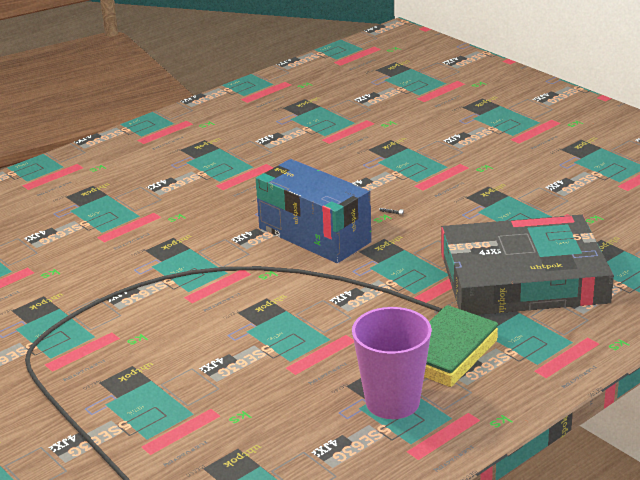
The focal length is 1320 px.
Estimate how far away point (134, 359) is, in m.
1.479
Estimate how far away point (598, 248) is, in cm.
156.1
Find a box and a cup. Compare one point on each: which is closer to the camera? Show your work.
Box: at (314, 210), depth ≈ 161.6 cm
Cup: at (396, 370), depth ≈ 132.8 cm
Compare the depths: 132.8 < 161.6
Answer: cup
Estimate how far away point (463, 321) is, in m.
1.473
